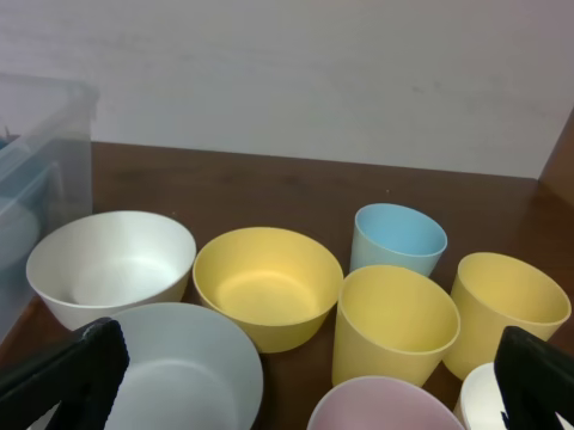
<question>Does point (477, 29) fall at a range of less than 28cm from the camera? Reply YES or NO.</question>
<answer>NO</answer>
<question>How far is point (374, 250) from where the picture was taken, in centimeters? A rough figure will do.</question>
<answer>29cm from the camera.</answer>
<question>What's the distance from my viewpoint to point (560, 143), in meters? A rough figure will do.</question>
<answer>Its depth is about 0.61m.</answer>
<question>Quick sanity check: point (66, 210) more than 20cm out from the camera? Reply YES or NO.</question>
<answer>YES</answer>
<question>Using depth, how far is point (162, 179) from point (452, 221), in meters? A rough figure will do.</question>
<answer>It's about 0.38m.</answer>
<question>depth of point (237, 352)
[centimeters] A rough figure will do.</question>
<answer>It's about 25cm away.</answer>
